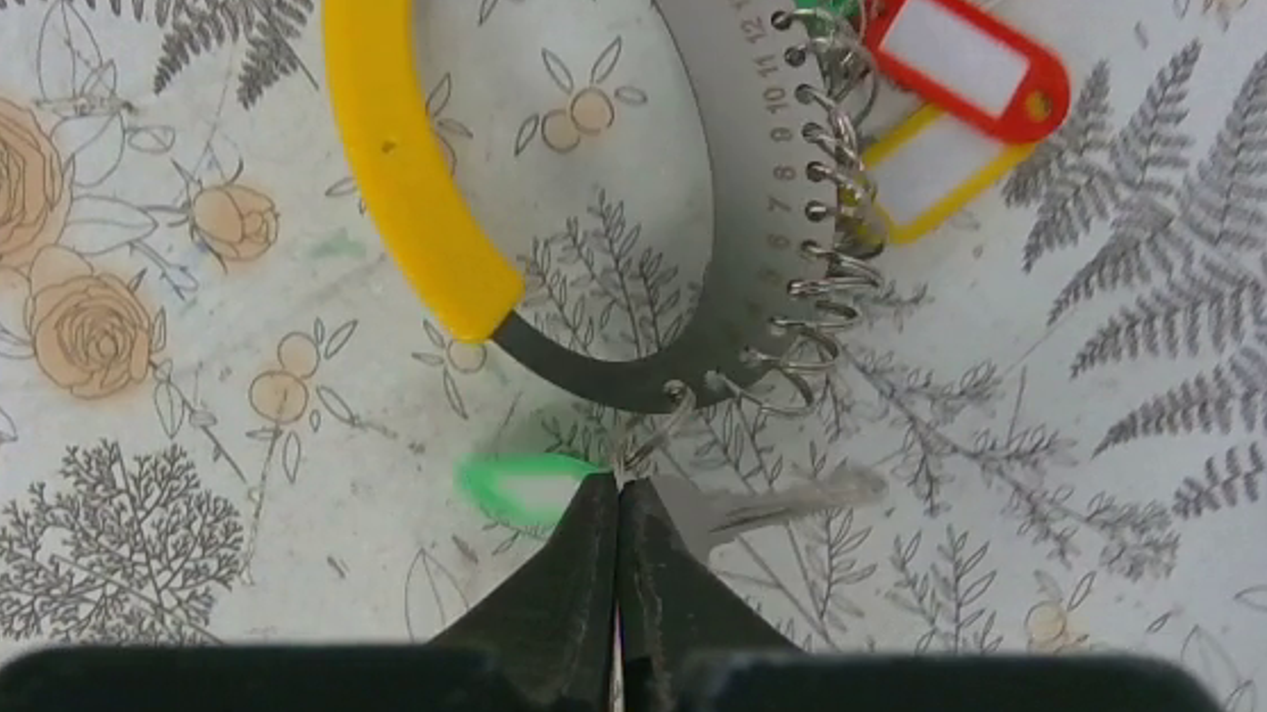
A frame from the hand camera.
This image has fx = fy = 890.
**Any idea how wide the red tag located at column 958, row 58 is?**
Around 2.2 centimetres

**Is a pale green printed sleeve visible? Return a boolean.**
False

**Locate the yellow tag with one point.**
column 922, row 178

